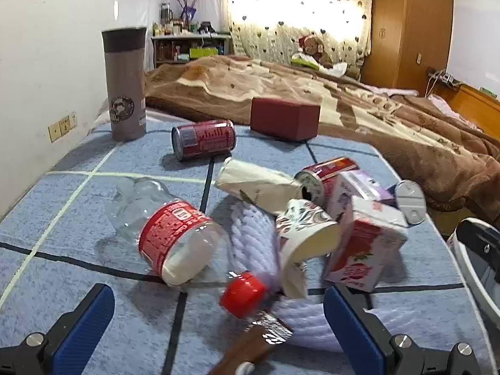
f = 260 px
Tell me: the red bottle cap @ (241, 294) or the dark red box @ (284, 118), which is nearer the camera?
The red bottle cap is closer to the camera.
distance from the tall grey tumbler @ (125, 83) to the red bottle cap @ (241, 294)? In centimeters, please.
About 36.0 cm, straight-line.
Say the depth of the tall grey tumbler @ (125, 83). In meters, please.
The camera is 0.351 m from the tall grey tumbler @ (125, 83).
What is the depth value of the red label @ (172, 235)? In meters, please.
I'd say 0.169 m.
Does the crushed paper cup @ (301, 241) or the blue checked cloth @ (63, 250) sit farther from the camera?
The blue checked cloth, I'd say.
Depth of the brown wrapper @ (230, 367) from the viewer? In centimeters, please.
Roughly 12.9 cm from the viewpoint.
